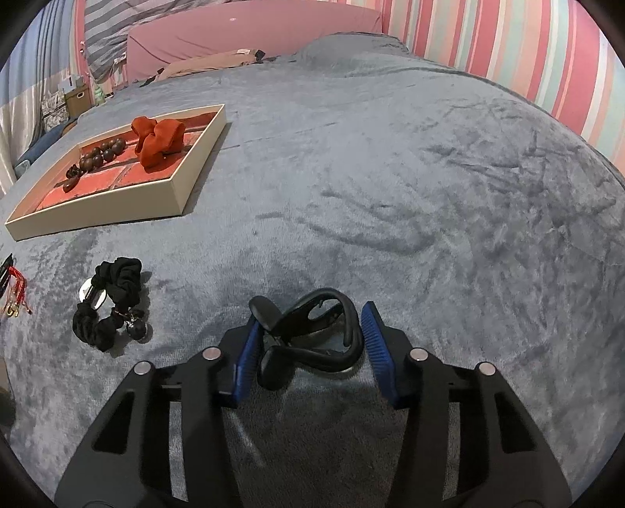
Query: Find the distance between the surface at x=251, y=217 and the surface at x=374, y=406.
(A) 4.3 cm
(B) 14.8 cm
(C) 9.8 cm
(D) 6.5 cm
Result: (B)
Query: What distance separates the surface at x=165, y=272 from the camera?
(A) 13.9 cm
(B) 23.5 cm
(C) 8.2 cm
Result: (A)
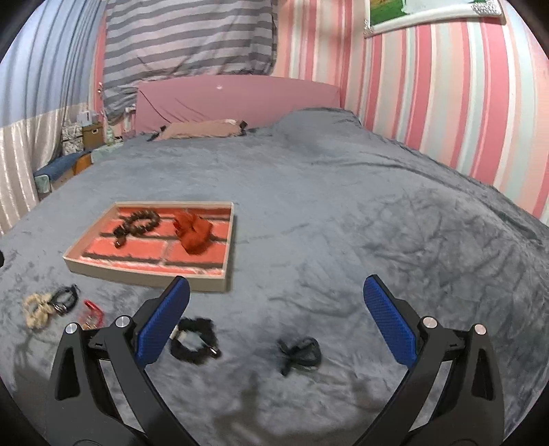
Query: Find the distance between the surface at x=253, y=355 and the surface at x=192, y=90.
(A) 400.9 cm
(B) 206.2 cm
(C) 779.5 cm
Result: (B)
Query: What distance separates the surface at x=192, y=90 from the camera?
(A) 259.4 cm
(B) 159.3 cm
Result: (B)
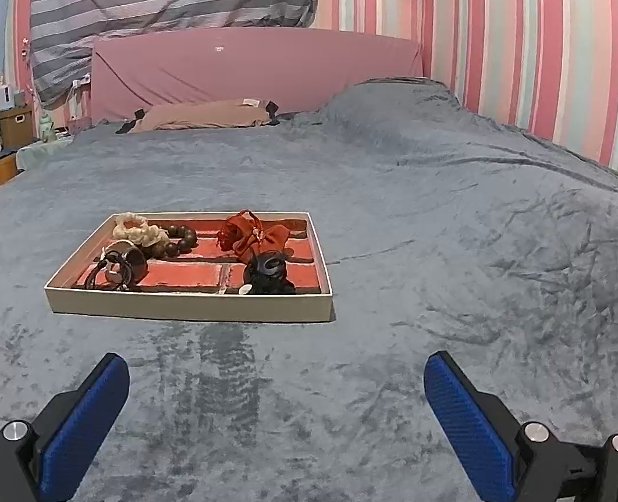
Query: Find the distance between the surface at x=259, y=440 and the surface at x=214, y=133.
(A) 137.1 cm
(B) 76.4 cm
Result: (A)
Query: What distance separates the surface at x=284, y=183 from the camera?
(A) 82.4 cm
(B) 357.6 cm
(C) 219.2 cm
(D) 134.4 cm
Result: (A)
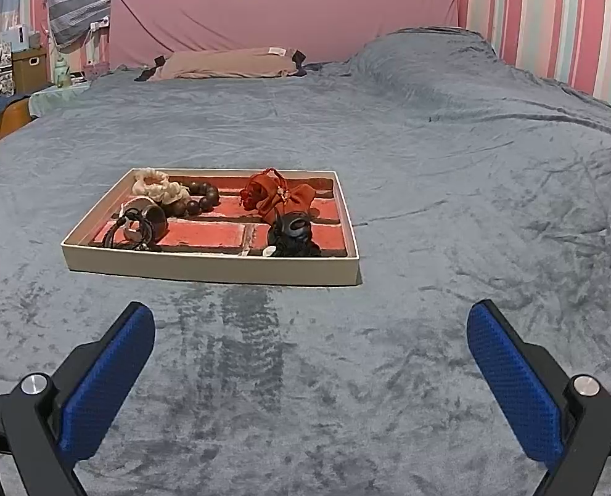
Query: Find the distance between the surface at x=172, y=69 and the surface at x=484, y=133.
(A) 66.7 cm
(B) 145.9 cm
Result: (B)
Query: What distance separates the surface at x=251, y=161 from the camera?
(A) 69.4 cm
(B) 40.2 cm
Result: (A)
